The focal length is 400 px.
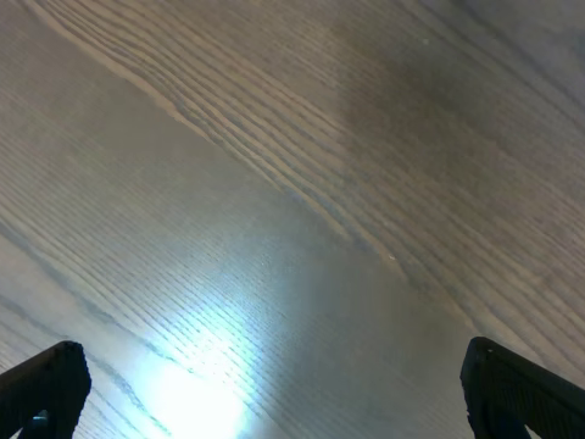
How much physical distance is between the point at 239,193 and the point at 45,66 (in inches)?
9.05

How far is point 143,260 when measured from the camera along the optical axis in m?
0.367

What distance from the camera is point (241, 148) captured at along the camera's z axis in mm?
364

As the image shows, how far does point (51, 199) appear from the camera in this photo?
14.51 inches

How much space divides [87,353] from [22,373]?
344 millimetres

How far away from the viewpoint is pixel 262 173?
364 mm

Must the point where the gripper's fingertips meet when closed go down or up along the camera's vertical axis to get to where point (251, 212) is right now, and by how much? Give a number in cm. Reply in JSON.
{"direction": "up", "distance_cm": 4.0}

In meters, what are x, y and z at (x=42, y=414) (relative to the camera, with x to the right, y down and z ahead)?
(-0.053, 0.041, 0.079)

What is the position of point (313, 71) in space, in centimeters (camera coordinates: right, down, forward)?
(1.9, -13.5, 36.3)

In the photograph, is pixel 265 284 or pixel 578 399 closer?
pixel 578 399

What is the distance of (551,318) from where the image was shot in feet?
1.176

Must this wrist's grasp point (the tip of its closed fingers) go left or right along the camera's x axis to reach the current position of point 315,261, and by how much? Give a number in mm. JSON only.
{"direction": "right", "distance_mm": 27}

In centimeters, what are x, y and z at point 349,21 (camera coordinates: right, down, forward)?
(5.1, -18.0, 36.2)

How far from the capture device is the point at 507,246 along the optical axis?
35.9 cm

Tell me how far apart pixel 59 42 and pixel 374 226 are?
13.80 inches

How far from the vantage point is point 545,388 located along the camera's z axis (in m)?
0.068

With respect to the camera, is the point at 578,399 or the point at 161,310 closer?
the point at 578,399

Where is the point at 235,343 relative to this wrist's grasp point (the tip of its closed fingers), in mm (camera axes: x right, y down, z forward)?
(-46, 81, 270)

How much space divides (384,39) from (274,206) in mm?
180

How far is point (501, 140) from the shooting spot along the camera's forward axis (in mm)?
359

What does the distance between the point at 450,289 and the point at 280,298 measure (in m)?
0.151

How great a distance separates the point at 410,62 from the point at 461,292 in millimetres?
209

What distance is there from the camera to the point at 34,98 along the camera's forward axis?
36.9 cm

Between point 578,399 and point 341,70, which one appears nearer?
point 578,399

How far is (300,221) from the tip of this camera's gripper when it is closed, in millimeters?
271
